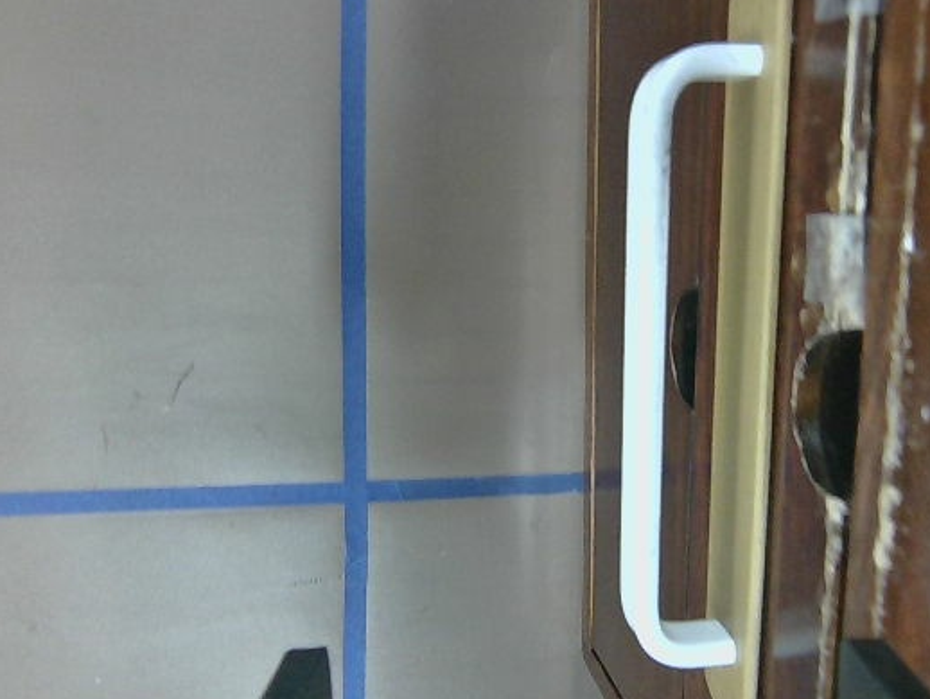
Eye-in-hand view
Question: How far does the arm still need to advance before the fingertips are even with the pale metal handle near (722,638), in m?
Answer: 0.072

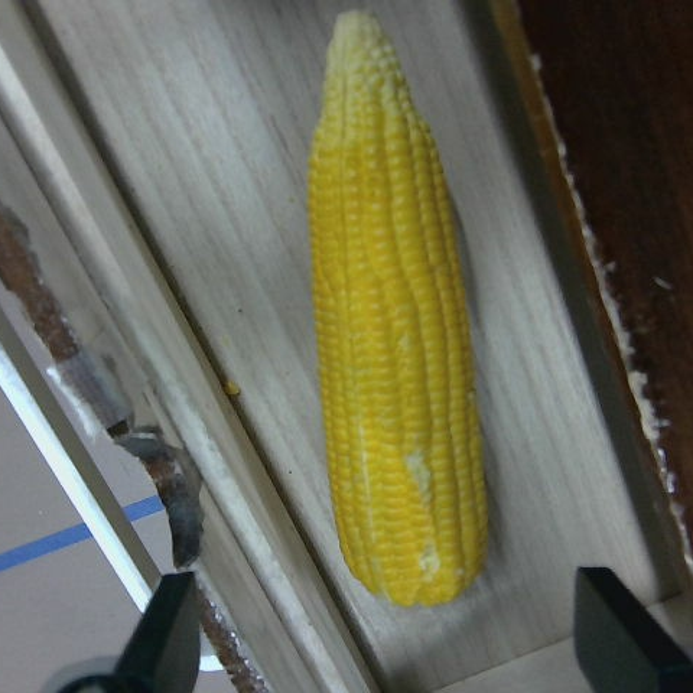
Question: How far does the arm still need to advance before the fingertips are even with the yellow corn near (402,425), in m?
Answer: 0.047

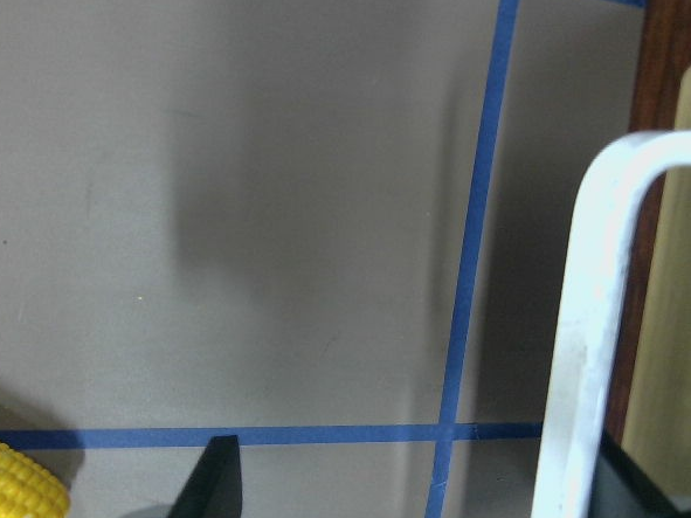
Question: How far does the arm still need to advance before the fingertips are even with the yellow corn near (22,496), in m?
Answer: 0.058

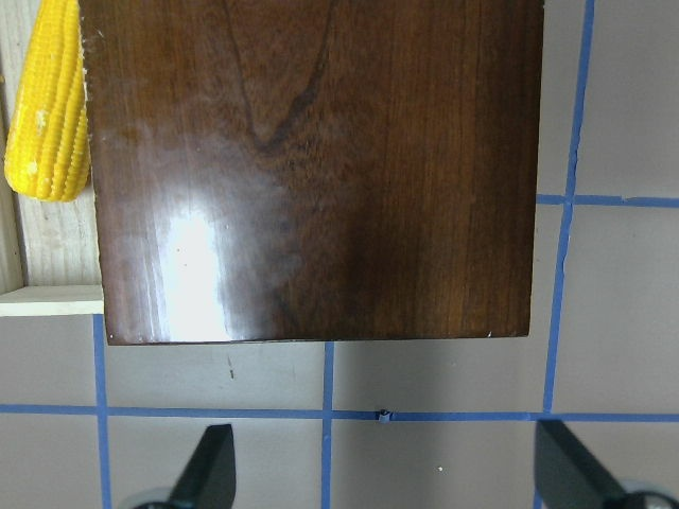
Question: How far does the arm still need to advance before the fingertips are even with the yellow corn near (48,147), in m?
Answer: 0.177

